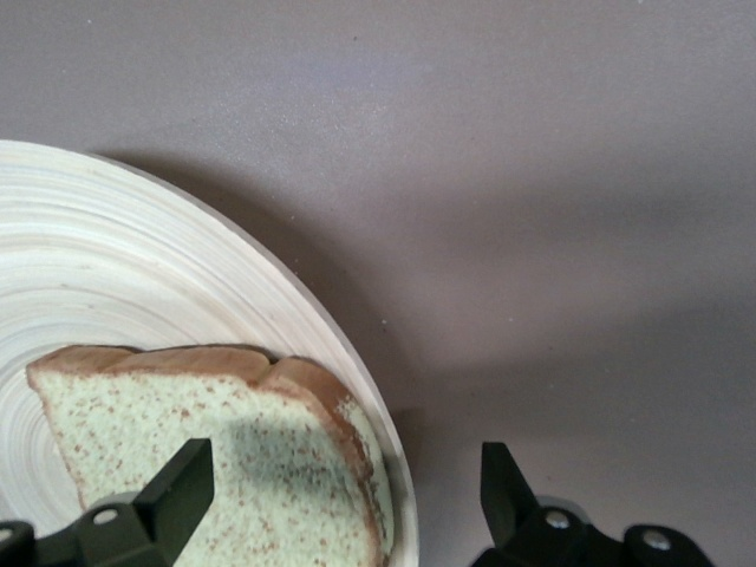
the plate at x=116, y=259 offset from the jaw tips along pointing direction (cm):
1.6
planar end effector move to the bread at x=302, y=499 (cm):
1.8 left, 1.8 down
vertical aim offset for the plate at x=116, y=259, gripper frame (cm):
6.8 up
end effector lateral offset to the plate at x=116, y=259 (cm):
8.9 left
